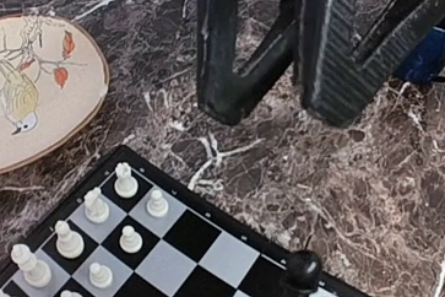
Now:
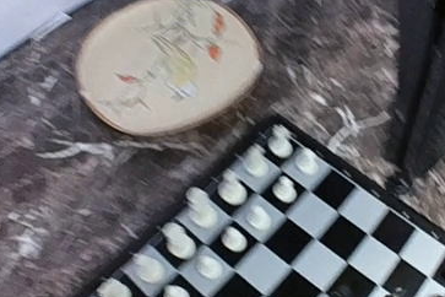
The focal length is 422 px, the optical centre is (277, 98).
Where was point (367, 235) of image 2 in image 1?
[233, 288]
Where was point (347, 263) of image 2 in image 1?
out of view
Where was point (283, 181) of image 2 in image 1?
[129, 227]
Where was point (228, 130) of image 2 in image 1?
[72, 167]
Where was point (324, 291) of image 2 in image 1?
out of view
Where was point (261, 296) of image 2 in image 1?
out of view
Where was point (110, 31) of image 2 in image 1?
out of view
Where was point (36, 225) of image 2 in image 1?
out of view
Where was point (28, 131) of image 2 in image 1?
out of view
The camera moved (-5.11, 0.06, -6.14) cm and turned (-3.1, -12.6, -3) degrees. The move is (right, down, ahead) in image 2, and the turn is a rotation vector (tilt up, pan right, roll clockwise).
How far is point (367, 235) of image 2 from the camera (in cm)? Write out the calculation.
In image 1: (233, 288)
Lens distortion: too large to triangulate
Depth ≈ 33.4 cm
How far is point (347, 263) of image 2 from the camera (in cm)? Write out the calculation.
In image 1: out of view, so can't triangulate
Depth ≈ 31.7 cm
